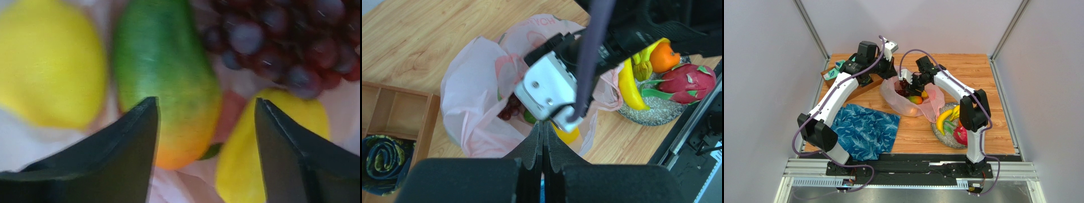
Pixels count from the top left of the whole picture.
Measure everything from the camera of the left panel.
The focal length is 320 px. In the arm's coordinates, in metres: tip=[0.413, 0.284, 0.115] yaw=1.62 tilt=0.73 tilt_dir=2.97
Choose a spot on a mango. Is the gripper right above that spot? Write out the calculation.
Mango: at (164, 69)
Going straight down, the gripper lands at: (193, 83)
Error right in the image ≈ -0.018 m
Error up in the image ≈ 0.009 m
Image right, in the arm's axes = (cos(yaw), sin(yaw)) = (cos(1.62), sin(1.62)) = (-0.049, 0.999)
Image up, in the arm's axes = (-sin(yaw), cos(yaw)) = (-0.999, -0.049)
Move = error right · image right + error up · image up = -0.018 · (-0.049, 0.999) + 0.009 · (-0.999, -0.049) = (-0.008, -0.018) m
Goal = tip + move = (0.413, 0.284) + (-0.008, -0.018) = (0.405, 0.266) m
Distance to move = √((-0.008)² + (-0.018)²) = 0.01970 m
Lined up (within 0.02 m)? 0.01970 < 0.02, so yes
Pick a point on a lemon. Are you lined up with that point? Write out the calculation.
Lemon: at (46, 58)
Going straight down, the gripper lands at: (193, 83)
Error right in the image ≈ -0.082 m
Error up in the image ≈ 0.018 m
Image right, in the arm's axes = (cos(yaw), sin(yaw)) = (cos(1.62), sin(1.62)) = (-0.049, 0.999)
Image up, in the arm's axes = (-sin(yaw), cos(yaw)) = (-0.999, -0.049)
Move = error right · image right + error up · image up = -0.082 · (-0.049, 0.999) + 0.018 · (-0.999, -0.049) = (-0.014, -0.083) m
Goal = tip + move = (0.413, 0.284) + (-0.014, -0.083) = (0.399, 0.201) m
Distance to move = √((-0.014)² + (-0.083)²) = 0.084 m
Lined up (within 0.02 m)? 0.084 ≥ 0.02, so no
